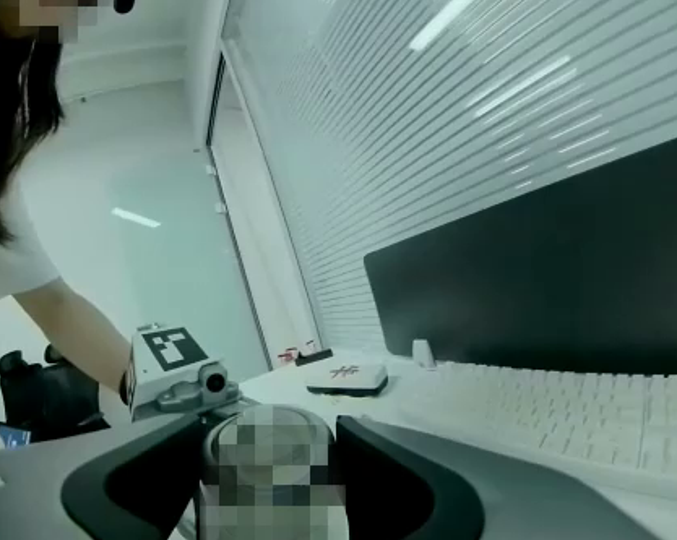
The camera is separated from the spot at (x=208, y=365) by 0.2 metres.
The camera is separated from the spot at (x=228, y=214) by 1.7 metres.
The camera is separated from the spot at (x=211, y=216) by 1.6 metres.
The camera is separated from the spot at (x=432, y=218) by 0.5 metres.
The camera is separated from the spot at (x=254, y=297) by 1.6 metres.
